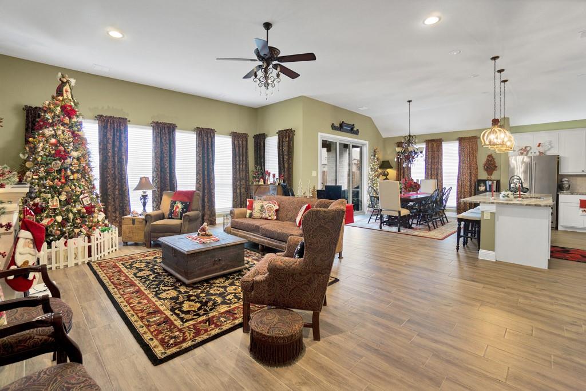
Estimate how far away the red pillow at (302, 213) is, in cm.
452.7
